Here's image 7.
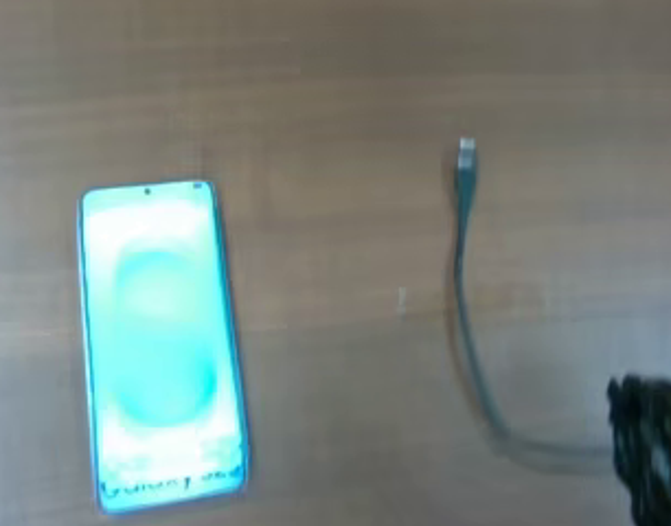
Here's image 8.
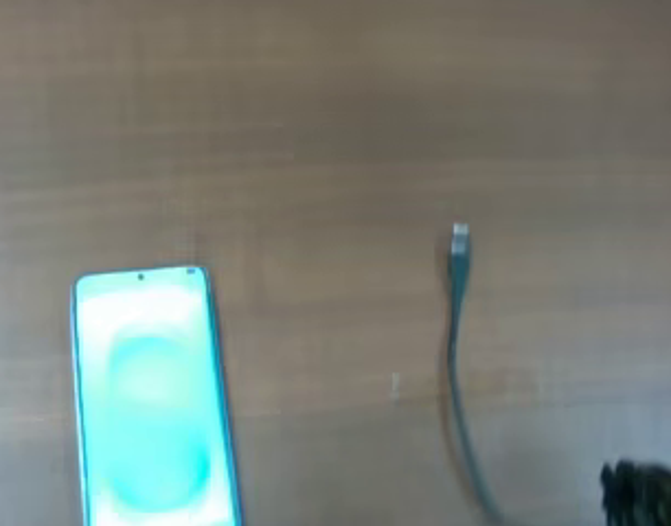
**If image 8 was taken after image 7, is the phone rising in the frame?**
No.

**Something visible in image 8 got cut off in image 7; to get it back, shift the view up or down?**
Up.

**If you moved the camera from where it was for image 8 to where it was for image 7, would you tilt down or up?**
Down.

